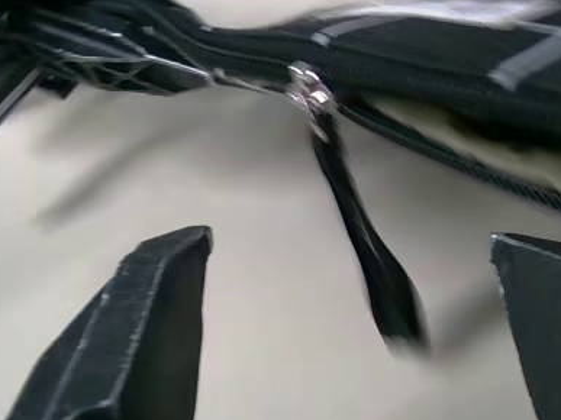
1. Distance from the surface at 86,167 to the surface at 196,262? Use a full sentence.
The estimated distance from the surface at 86,167 to the surface at 196,262 is 6.3 inches.
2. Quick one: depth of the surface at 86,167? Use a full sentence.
The surface at 86,167 sits 9.2 inches from the camera.
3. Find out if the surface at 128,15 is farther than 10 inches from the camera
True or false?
False.
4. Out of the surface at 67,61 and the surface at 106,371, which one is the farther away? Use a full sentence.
Comparing the surface at 106,371 and the surface at 67,61, the more distant object is the surface at 67,61.
